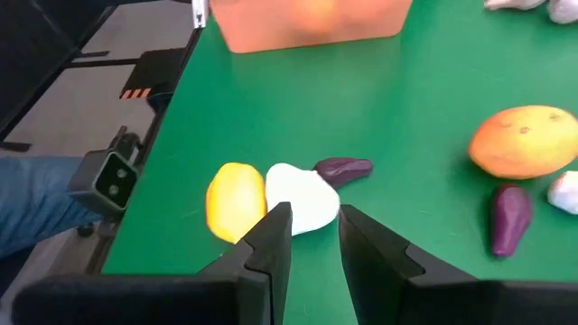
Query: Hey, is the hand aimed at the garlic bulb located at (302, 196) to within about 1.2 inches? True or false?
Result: false
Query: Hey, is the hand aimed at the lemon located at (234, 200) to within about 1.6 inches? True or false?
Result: false
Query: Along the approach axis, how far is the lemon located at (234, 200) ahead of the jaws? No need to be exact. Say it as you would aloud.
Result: four inches
